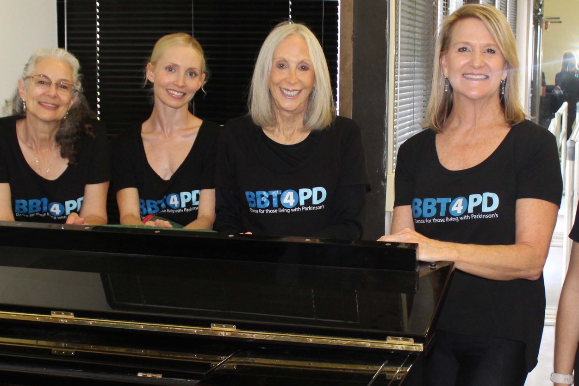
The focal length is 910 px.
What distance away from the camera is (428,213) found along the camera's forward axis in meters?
2.22

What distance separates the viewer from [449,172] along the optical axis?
2198 mm

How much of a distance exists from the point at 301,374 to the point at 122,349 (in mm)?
392

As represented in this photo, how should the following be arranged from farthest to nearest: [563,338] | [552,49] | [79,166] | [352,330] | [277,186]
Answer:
[552,49] → [79,166] → [277,186] → [563,338] → [352,330]

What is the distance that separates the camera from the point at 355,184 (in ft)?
8.42

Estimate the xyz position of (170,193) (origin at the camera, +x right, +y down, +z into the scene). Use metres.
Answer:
(-0.40, 0.00, 3.03)

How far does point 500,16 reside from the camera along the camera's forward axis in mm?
2203

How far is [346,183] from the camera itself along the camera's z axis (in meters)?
2.56

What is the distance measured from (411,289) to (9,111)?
2037 millimetres

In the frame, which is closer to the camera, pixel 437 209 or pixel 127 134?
pixel 437 209

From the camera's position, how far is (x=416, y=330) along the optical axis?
1729 millimetres

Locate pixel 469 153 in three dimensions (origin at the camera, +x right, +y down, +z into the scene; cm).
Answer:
(44, -10, 220)

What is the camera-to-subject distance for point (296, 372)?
1.67 metres

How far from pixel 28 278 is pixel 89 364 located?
0.45 metres

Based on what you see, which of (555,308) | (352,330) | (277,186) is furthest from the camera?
(555,308)

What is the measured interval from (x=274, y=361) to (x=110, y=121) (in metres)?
2.59

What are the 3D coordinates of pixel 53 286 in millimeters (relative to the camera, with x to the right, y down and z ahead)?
(-535, 212, 2056)

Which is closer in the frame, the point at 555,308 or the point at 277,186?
the point at 277,186

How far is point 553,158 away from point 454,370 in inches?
22.0

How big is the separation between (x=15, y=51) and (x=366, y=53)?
1448 millimetres

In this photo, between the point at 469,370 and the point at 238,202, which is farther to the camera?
the point at 238,202

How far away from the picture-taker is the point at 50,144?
10.1 feet

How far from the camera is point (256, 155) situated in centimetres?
257
